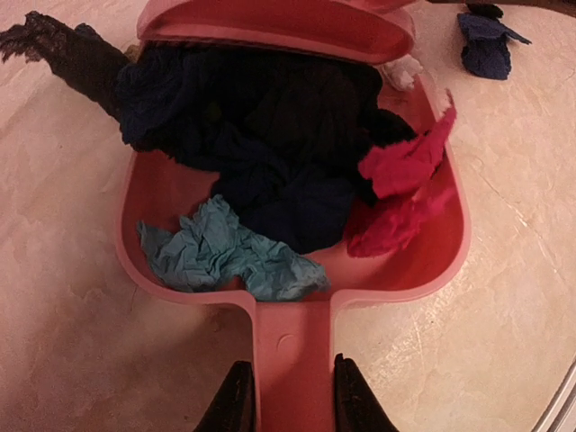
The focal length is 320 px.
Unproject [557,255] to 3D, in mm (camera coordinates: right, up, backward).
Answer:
(159, -23, -140)

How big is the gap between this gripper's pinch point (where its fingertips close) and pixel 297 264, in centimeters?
3.8

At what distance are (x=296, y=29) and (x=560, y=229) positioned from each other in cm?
18.4

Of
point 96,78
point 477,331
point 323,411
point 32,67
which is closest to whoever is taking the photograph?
point 323,411

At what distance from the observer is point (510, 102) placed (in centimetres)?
16.5

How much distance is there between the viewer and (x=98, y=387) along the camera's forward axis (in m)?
0.119

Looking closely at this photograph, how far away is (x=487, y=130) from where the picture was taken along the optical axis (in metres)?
0.158

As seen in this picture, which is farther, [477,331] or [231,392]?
[477,331]

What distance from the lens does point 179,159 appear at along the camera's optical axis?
0.127 metres

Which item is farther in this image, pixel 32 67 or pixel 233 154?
pixel 32 67

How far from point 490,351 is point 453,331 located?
27 millimetres

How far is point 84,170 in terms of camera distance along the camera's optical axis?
0.481ft

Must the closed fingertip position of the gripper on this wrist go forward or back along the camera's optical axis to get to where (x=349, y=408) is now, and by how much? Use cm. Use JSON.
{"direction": "back", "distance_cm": 2.9}

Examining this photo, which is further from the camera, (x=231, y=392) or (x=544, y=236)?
(x=544, y=236)

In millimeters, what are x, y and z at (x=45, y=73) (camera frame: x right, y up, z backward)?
(-176, 103, -166)

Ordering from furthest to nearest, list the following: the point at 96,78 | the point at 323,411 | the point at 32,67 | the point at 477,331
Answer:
the point at 32,67, the point at 477,331, the point at 96,78, the point at 323,411

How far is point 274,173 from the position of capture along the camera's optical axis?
0.117 m

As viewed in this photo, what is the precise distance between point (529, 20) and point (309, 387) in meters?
0.337

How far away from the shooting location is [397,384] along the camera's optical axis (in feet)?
0.407

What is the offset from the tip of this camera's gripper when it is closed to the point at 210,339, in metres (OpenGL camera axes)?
(-0.035, -0.003, -0.034)

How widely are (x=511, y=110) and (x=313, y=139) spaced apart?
154mm

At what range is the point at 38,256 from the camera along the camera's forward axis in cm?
13.4

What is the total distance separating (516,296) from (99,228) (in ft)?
0.712

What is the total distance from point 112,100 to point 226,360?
11.9 cm

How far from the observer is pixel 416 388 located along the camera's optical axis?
123mm

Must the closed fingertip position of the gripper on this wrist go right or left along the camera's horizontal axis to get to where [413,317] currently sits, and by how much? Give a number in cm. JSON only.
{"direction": "right", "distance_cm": 5.5}

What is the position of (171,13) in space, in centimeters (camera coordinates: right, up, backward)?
(-3.9, 6.8, -8.6)
